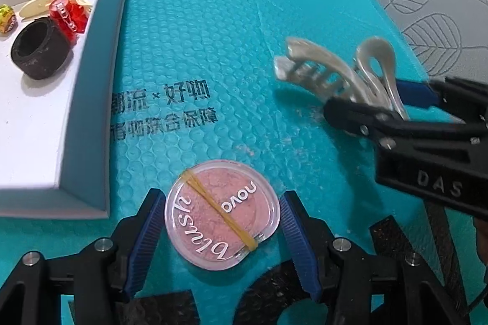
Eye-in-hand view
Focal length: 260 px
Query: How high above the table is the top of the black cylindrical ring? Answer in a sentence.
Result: Its top is 3.2cm up.
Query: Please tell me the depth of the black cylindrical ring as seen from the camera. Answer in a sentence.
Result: That's 13.3cm.
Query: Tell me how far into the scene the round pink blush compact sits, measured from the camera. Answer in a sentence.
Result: The round pink blush compact sits about 10.7cm away.
